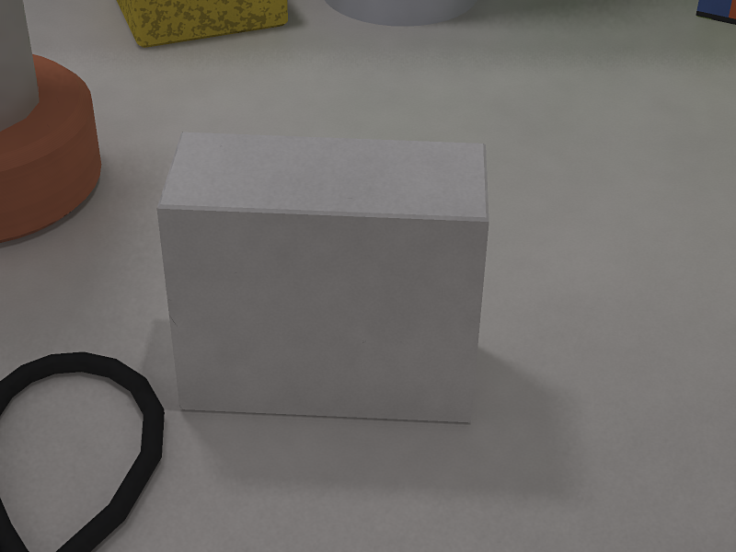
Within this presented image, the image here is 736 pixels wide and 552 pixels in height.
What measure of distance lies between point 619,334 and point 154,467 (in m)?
0.154

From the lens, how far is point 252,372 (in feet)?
1.167

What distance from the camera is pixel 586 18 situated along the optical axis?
0.572m

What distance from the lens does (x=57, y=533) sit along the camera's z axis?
33.1 cm

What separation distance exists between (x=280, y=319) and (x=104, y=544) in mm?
76

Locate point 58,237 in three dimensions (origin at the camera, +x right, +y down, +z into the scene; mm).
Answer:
(-109, -13, 434)

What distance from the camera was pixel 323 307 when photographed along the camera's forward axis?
339 mm

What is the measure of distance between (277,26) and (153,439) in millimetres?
265

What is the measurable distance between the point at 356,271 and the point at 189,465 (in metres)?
0.075

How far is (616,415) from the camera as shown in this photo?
36.8 centimetres

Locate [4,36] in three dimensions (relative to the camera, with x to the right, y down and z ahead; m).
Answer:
(-0.120, -0.079, 0.408)

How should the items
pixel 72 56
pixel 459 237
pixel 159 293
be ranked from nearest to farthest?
pixel 459 237 < pixel 159 293 < pixel 72 56

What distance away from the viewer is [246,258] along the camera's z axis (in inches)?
12.99

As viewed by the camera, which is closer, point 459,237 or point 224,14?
point 459,237

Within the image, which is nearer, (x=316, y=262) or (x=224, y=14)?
(x=316, y=262)

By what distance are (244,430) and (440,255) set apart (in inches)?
3.26

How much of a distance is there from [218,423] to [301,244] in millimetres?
69

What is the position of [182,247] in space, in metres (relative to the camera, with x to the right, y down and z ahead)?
(-0.049, -0.007, 0.329)

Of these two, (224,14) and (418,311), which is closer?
(418,311)

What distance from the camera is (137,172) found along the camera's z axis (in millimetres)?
467

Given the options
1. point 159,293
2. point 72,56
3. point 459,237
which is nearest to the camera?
point 459,237

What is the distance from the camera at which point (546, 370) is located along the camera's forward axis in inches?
15.09

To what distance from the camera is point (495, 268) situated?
1.390 feet
